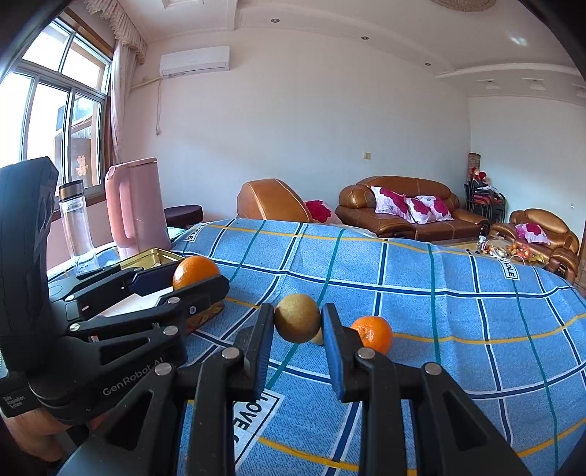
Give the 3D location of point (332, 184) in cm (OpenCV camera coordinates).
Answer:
(45.2, -82.8, 265.4)

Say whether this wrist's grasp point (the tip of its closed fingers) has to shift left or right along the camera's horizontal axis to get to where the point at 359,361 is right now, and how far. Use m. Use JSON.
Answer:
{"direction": "right", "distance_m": 0.022}

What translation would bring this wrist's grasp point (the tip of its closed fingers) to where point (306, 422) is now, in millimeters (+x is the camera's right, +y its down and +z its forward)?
(7, 98, 10)

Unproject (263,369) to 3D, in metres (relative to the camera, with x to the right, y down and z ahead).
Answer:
(-0.013, 0.047, 0.081)

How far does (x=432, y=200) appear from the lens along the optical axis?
2.442 m

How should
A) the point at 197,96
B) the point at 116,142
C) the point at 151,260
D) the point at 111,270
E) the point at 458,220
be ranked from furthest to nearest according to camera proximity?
the point at 458,220, the point at 197,96, the point at 116,142, the point at 151,260, the point at 111,270

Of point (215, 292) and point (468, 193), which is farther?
point (468, 193)

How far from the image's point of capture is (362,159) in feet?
8.636

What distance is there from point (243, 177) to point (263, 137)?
52.1 centimetres

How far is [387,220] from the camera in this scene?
201.8cm

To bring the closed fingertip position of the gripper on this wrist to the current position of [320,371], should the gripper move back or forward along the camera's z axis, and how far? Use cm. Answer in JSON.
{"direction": "forward", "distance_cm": 6.3}

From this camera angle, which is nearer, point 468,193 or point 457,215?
point 457,215

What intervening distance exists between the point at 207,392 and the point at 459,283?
33.4cm

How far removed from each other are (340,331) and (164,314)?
0.087 metres

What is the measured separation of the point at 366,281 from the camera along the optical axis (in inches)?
12.11

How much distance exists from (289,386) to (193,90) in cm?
276.1

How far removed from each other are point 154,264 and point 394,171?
3.140m

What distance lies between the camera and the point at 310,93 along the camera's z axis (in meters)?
2.173

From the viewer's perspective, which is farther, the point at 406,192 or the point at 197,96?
the point at 406,192

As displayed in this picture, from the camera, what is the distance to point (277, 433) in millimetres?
129

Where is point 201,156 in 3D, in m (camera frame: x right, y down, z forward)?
(-1.037, -1.051, 2.159)

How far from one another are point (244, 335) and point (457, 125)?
458.1 cm

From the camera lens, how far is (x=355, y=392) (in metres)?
0.063

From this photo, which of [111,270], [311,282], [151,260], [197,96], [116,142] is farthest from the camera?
[197,96]

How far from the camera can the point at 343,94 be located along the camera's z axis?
225.7cm

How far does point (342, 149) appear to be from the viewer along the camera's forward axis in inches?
99.50

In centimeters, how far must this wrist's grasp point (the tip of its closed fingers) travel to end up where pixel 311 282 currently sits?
20.2
